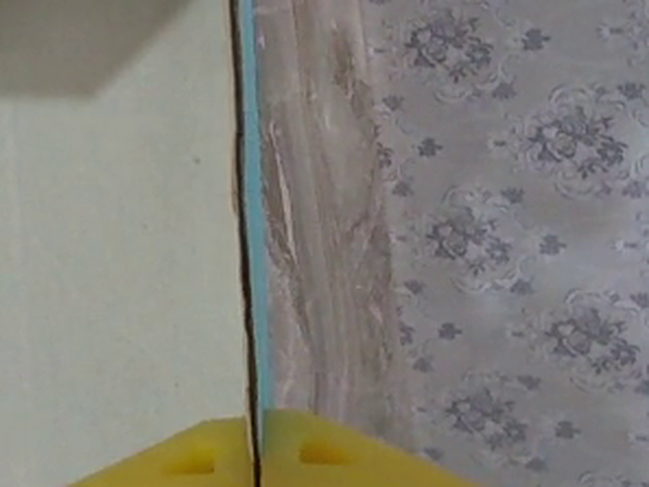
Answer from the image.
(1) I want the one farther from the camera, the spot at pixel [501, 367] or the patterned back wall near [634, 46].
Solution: the spot at pixel [501, 367]
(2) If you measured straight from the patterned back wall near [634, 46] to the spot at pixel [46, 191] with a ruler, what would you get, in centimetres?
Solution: about 38.0 centimeters
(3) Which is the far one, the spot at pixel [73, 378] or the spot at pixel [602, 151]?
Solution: the spot at pixel [602, 151]
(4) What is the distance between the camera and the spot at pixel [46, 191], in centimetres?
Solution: about 13.2 centimeters
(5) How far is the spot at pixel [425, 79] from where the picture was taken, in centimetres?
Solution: about 49.1 centimeters
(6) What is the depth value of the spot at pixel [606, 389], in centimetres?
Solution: about 51.6 centimeters
